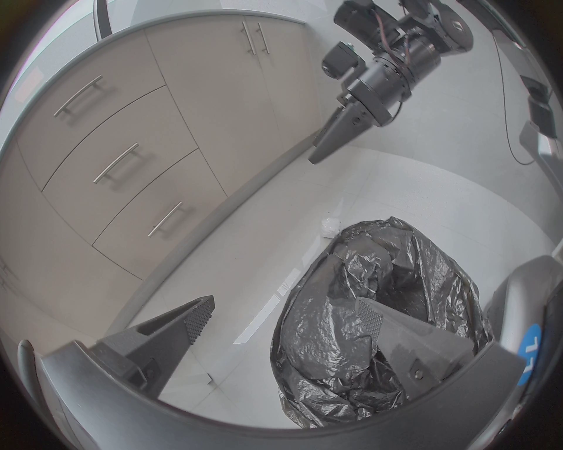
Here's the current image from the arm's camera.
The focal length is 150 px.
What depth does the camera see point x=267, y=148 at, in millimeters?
Around 638 mm.
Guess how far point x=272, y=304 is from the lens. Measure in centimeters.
Around 39.5 cm.
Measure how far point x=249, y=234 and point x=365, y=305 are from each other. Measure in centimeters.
Around 53.0 cm.
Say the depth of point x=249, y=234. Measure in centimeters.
Around 57.9 cm.
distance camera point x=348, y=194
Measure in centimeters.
Around 59.8 cm.
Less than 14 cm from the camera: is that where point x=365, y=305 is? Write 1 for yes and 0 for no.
1
